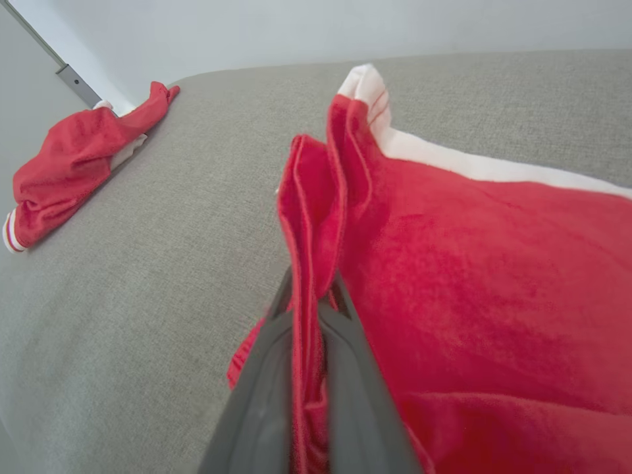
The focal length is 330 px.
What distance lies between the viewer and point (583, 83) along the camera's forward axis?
0.217m

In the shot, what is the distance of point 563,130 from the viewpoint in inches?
7.61

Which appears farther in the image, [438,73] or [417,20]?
[417,20]

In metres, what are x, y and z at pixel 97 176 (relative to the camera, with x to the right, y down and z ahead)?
(-0.249, -0.069, 0.376)

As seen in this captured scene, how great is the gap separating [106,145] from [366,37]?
1.299ft

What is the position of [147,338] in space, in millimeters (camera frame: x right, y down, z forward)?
(-117, 70, 221)

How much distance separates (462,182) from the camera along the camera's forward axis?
0.592ft

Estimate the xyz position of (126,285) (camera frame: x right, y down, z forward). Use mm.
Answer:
(-153, 39, 261)

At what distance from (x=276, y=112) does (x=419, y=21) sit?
276 millimetres

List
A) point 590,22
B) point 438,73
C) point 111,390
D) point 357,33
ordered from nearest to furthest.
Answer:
point 111,390
point 438,73
point 590,22
point 357,33

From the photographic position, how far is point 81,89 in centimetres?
98.4

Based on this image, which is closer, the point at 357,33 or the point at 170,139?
the point at 170,139

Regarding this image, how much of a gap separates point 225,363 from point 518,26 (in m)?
0.493

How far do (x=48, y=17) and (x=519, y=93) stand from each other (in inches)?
48.17

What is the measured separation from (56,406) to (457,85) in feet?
1.308

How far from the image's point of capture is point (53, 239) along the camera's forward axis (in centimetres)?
36.8

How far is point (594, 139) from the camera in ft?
0.595

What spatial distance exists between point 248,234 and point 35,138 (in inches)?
40.30

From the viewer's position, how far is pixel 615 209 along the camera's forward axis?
144 millimetres

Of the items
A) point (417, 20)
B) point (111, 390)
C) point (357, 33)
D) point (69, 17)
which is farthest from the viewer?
point (69, 17)

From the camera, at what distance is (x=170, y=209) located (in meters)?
0.294

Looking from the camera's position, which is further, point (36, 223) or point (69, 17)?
point (69, 17)

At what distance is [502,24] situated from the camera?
40.1 cm
